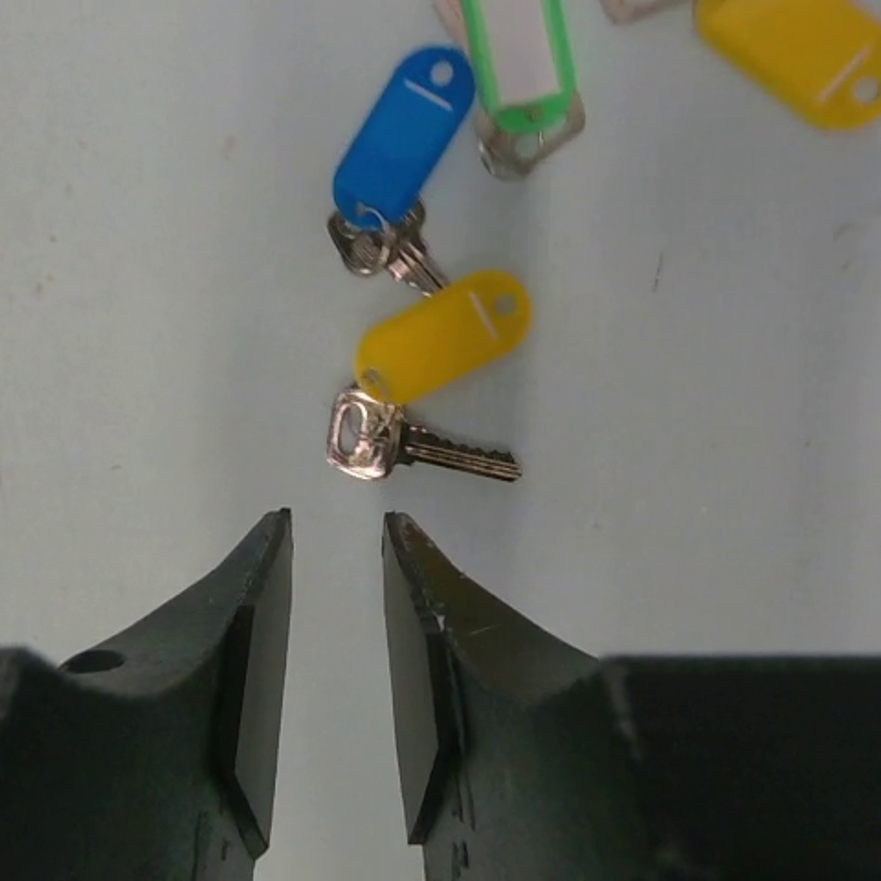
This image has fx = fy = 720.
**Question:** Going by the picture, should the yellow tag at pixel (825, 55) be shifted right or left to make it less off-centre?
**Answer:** left

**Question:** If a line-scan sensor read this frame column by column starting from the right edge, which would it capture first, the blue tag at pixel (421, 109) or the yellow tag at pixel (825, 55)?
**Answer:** the yellow tag

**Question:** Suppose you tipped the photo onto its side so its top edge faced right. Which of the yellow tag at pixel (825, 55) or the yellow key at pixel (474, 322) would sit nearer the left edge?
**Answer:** the yellow key

